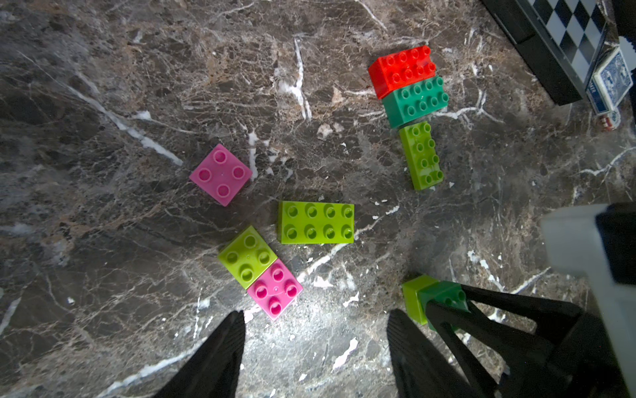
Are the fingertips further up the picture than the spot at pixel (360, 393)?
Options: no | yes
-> yes
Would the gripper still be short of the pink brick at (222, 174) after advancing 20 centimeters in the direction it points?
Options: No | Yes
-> No
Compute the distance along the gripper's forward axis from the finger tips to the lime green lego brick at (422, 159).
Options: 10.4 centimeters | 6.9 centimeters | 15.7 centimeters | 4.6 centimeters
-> 15.7 centimeters
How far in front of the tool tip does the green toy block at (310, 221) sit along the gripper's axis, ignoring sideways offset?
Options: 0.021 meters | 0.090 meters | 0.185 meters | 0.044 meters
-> 0.090 meters
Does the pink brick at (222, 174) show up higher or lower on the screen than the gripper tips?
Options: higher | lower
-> higher
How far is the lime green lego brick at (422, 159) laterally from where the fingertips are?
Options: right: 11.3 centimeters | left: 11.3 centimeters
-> right: 11.3 centimeters
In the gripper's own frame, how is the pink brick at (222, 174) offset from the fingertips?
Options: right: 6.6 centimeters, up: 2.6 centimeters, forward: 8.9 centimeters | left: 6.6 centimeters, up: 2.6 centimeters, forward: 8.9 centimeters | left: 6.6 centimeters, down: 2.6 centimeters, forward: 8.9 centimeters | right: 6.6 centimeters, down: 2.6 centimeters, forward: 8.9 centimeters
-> left: 6.6 centimeters, up: 2.6 centimeters, forward: 8.9 centimeters
